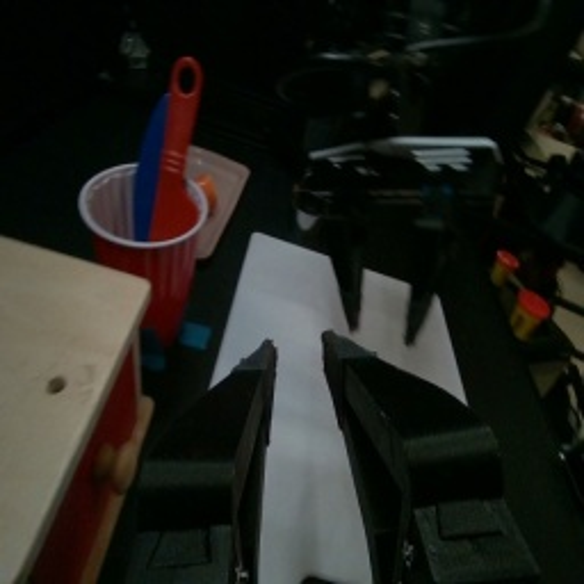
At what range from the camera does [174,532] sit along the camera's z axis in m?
0.070

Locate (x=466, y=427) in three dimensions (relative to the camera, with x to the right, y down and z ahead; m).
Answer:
(0.039, 0.021, 0.075)

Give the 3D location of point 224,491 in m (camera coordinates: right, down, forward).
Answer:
(-0.012, 0.029, 0.070)

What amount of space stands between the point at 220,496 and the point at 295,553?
0.746 ft

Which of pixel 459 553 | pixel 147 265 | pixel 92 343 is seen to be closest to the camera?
pixel 459 553

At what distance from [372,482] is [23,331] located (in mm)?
202

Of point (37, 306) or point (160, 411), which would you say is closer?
point (37, 306)

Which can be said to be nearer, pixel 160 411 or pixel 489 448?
pixel 489 448

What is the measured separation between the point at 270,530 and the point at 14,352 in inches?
7.61

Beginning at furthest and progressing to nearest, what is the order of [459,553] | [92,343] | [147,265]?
[147,265]
[92,343]
[459,553]

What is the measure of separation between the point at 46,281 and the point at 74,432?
9.4cm

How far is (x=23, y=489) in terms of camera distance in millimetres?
154

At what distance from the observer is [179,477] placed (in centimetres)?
7.1

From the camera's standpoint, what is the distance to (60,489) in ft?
0.524

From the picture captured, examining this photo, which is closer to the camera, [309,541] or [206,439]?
[206,439]

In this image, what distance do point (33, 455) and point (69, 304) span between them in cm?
8.0

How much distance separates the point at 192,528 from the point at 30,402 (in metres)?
0.155

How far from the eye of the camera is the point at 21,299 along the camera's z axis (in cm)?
21.5

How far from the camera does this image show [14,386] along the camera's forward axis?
182mm

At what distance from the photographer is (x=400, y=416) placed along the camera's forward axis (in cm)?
8.1

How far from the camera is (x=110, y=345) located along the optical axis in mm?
210

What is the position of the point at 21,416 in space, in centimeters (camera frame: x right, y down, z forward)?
(-13.0, 4.5, 17.3)

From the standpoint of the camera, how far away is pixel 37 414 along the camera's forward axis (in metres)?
0.175
